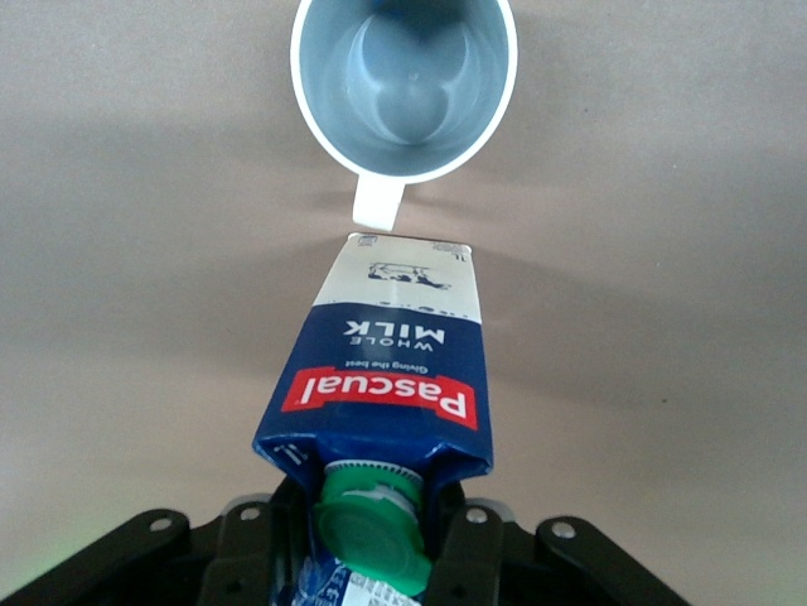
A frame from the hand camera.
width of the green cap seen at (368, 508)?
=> 2.6 cm.
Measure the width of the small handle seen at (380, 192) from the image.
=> 1.9 cm.
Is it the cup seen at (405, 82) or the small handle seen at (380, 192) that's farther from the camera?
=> The cup.
